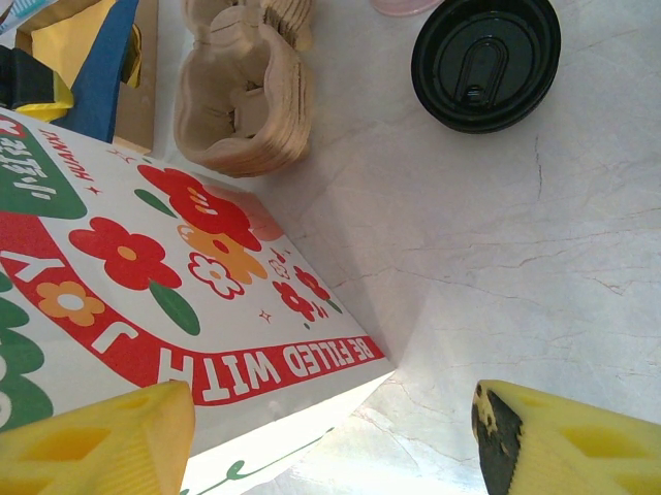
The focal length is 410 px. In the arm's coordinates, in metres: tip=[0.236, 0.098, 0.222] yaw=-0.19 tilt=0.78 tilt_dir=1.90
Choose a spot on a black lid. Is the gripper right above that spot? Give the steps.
Black lid: pixel (485, 54)
Spot straight below the gripper: (468, 353)
Offset right in the picture ≈ 0.033 m
Offset up in the picture ≈ 0.199 m
Picture right, in the arm's axes = (cos(yaw), sin(yaw)) = (cos(-0.19), sin(-0.19)) = (0.982, -0.189)
Picture up, in the arm's axes = (-sin(yaw), cos(yaw)) = (0.189, 0.982)
Move = offset right × picture right + offset up × picture up = 0.033 × (0.982, -0.189) + 0.199 × (0.189, 0.982) = (0.070, 0.189) m
Goal = tip + move = (0.236, 0.098) + (0.070, 0.189) = (0.306, 0.287) m
Distance to move = √(0.070² + 0.189²) = 0.202 m
Lined up (within 0.02 m)? 0.202 ≥ 0.02, so no
